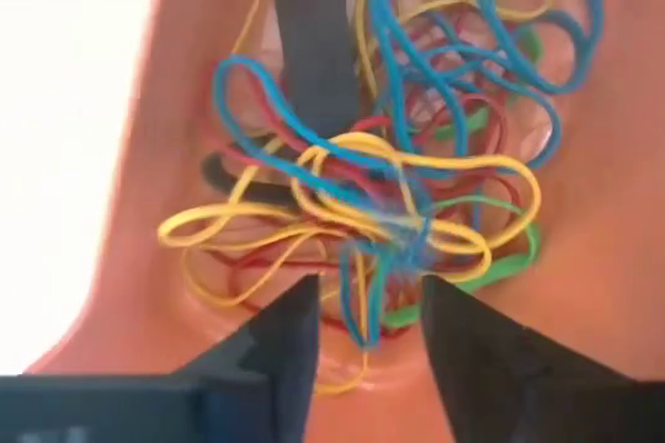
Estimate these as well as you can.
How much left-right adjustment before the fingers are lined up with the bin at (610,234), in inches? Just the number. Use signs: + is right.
+2.7
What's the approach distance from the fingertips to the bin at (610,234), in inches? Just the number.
0.4
